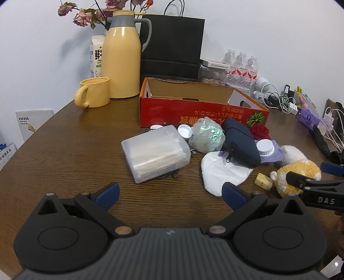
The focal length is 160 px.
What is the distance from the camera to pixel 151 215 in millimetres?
180

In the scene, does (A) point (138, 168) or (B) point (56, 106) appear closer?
(A) point (138, 168)

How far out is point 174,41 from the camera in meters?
0.538

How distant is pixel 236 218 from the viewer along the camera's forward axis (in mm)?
67

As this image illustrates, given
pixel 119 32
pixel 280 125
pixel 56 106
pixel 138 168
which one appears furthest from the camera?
pixel 56 106

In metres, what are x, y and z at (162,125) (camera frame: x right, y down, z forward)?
(-0.018, -0.041, 0.352)

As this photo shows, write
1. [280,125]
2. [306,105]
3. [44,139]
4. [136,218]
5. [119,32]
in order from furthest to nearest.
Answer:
[306,105], [280,125], [119,32], [44,139], [136,218]

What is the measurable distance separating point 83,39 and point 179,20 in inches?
18.67

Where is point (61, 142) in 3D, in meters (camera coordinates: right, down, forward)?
(-0.230, -0.004, 0.280)

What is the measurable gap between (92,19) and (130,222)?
2.156ft

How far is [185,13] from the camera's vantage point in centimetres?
54.9

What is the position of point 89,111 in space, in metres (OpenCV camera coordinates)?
(-0.234, -0.094, 0.415)

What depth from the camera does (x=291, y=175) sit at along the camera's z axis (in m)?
0.171

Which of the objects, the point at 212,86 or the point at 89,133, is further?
the point at 212,86

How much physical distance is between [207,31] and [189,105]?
20.85 inches

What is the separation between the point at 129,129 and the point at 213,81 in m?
0.439

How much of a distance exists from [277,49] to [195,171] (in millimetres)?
850

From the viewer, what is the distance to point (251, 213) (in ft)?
0.227

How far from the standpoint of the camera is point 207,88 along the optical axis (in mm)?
533

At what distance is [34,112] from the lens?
75.9 centimetres

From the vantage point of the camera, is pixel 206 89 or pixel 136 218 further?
pixel 206 89

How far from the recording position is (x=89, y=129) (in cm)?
32.9

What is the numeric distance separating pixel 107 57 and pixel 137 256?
0.534 m
